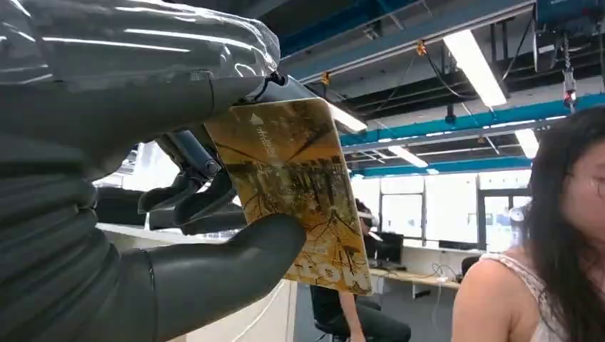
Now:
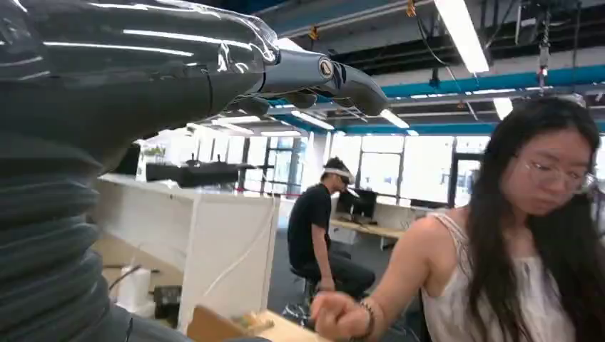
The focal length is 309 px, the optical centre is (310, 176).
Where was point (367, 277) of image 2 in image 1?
[401, 332]
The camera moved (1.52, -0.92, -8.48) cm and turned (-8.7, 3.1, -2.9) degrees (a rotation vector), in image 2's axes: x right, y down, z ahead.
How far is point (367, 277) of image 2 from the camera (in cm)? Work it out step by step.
In image 1: (401, 332)
Lens distortion: small
With the camera's turn undone = (401, 332) rotated by (8.7, -3.1, 2.9) degrees = (372, 279)
Parallax in x = 372 − 367 = 5 px, too small to triangulate
Estimated depth ≈ 179.6 cm
